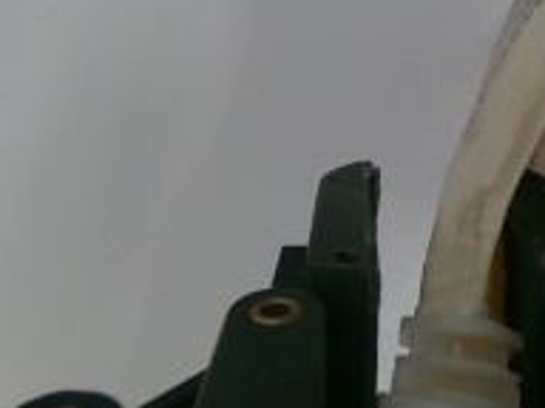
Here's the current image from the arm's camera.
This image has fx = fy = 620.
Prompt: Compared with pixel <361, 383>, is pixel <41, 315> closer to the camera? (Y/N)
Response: N

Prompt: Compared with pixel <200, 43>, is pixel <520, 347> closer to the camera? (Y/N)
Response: Y

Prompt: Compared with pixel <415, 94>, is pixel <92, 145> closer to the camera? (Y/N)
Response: N

